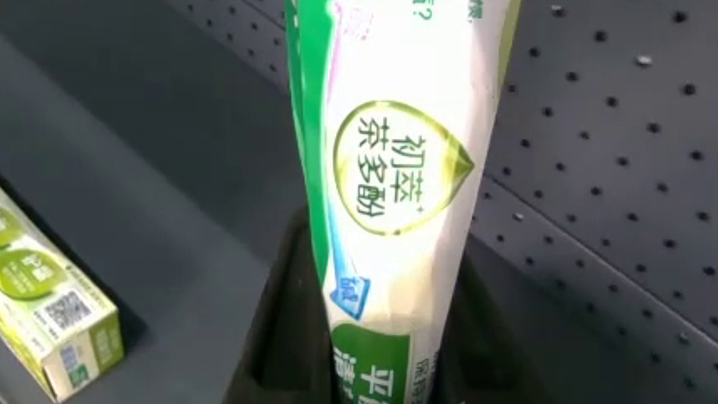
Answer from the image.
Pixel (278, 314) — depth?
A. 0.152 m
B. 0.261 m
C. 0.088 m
C. 0.088 m

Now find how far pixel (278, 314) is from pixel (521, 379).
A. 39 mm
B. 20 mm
A. 39 mm

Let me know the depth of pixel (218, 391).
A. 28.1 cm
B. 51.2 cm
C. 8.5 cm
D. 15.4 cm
A. 28.1 cm

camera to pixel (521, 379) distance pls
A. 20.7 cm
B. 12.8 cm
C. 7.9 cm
C. 7.9 cm

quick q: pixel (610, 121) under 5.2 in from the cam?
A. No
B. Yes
A. No

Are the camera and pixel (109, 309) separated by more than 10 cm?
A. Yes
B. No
A. Yes

